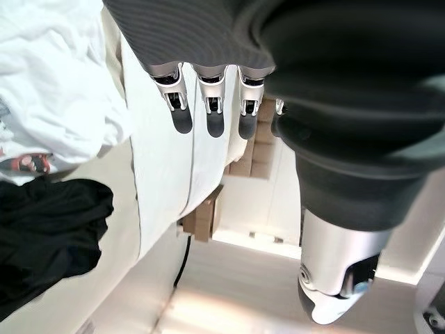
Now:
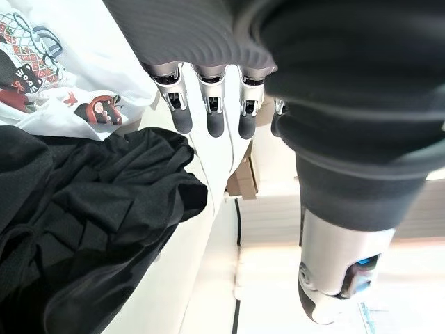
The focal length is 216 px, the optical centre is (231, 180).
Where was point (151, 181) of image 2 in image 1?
[51, 233]
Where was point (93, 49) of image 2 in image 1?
[42, 114]
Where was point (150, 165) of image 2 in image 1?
[58, 216]
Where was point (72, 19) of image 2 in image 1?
[35, 86]
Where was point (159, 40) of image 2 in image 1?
on the gripper
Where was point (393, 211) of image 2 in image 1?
on the gripper
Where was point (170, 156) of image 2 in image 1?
[87, 209]
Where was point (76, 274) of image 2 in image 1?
out of view
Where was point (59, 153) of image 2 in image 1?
out of view
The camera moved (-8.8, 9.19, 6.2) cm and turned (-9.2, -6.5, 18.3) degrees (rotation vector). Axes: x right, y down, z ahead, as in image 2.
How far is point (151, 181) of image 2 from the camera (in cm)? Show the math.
In image 1: (51, 233)
Lens distortion: small
Without the rotation = (51, 233) rotated by (9.2, 6.5, -18.3) degrees = (112, 239)
Disparity in y = 239 - 181 = 58 px
Pixels from centre = 239 - 180 = 59 px
Depth = (focal length · move down - pixels from centre · move ahead) / disparity = (216 · 9.19 - 59 · 6.2) / 58 = (1985.04 - 365.8) / 58 = 1619.24 / 58 = 27.9 cm
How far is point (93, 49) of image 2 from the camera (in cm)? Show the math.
In image 1: (42, 114)
Lens distortion: small
Without the rotation = (42, 114) rotated by (9.2, 6.5, -18.3) degrees = (60, 140)
Disparity in y = 140 - 49 = 91 px
Pixels from centre = 140 - 180 = -40 px
Depth = (focal length · move down - pixels from centre · move ahead) / disparity = (216 · 9.19 - (-40) · 6.2) / 91 = (1985.04 - (-248)) / 91 = 2233.04 / 91 = 24.5 cm
